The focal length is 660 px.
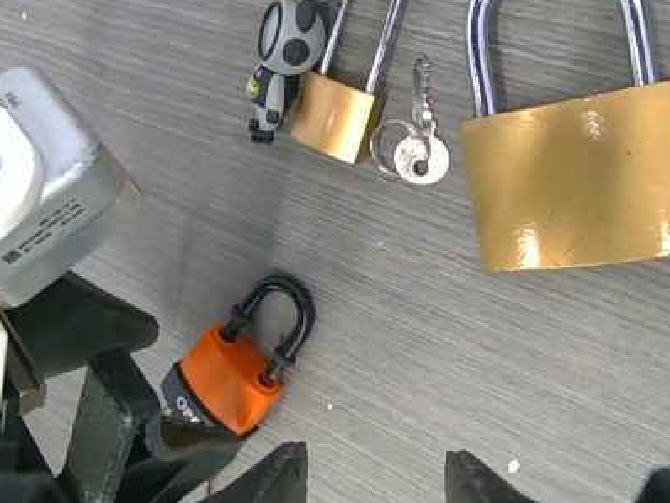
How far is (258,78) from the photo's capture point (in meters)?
0.246

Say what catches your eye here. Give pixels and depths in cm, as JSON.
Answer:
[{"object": "small brass padlock", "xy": [339, 116], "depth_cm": 24.0}, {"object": "large brass padlock", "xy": [581, 174], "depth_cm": 19.1}]

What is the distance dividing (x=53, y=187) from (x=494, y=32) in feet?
0.449

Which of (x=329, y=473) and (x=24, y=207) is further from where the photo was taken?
(x=329, y=473)

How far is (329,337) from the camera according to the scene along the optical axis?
1.040ft

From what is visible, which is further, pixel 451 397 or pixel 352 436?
pixel 352 436

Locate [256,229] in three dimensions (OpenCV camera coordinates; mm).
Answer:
(-36, -10, 309)

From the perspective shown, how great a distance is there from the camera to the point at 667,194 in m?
0.181

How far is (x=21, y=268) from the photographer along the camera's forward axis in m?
0.165

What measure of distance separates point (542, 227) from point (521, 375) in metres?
0.084

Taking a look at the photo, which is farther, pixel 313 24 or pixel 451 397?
pixel 451 397

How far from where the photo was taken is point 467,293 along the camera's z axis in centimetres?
25.9

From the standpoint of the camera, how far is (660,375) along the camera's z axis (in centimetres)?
22.9

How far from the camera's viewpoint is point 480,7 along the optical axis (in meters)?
0.201

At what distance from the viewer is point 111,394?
198 millimetres

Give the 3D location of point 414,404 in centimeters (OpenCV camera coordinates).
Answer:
(3.7, 7.1, 30.6)

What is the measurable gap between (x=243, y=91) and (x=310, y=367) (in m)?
0.141

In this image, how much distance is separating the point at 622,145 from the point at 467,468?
0.374 ft
